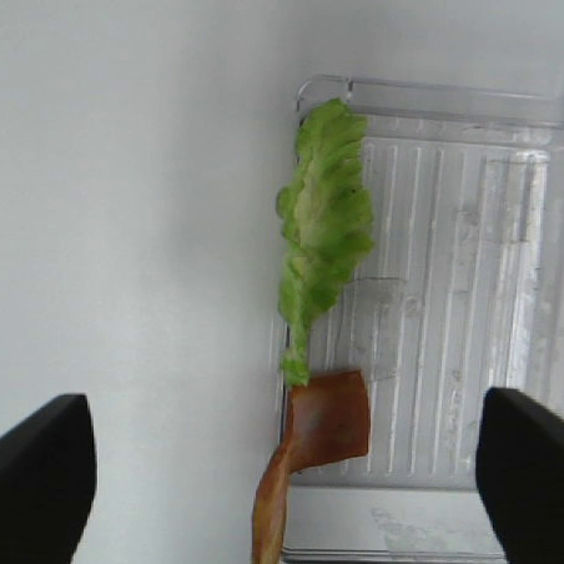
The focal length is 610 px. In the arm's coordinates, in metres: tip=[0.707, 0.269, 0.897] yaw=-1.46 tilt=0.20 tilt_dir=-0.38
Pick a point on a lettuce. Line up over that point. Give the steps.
Lettuce: pixel (325, 209)
Going straight down, the gripper lands at: (243, 271)
Gap right in the picture ≈ 0.036 m
Gap up in the picture ≈ 0.031 m
Picture right, in the arm's axes = (cos(yaw), sin(yaw)) = (cos(-1.46), sin(-1.46)) = (0.111, -0.994)
Picture up, in the arm's axes = (-sin(yaw), cos(yaw)) = (0.994, 0.111)
Move = gap right * picture right + gap up * picture up = 0.036 * (0.111, -0.994) + 0.031 * (0.994, 0.111) = (0.035, -0.032) m
Target = tip + move = (0.707, 0.269) + (0.035, -0.032) = (0.742, 0.237) m
Length of the move = sqrt(0.035^2 + (-0.032)^2) = 0.047 m
Lined up already (within 0.02 m)? 0.047 >= 0.02, so no
